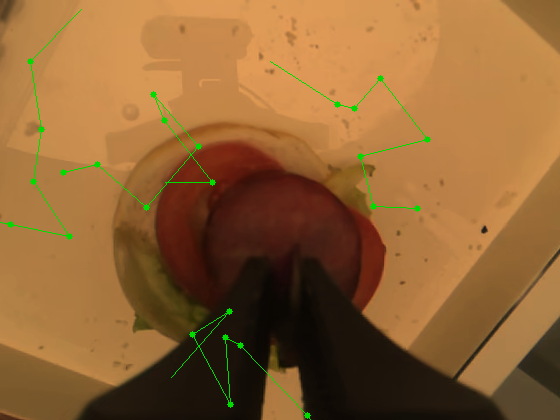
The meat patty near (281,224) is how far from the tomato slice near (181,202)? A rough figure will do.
36 millimetres
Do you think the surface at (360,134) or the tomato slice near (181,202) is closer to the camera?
The tomato slice near (181,202)
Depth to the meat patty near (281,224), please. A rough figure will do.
146 millimetres
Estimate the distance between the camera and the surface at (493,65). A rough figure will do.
180 millimetres
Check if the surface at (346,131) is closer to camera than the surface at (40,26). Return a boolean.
False
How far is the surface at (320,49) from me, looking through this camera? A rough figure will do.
167 millimetres
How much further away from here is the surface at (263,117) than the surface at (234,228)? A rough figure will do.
27 millimetres
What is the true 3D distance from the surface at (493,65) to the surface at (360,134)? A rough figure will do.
62 millimetres
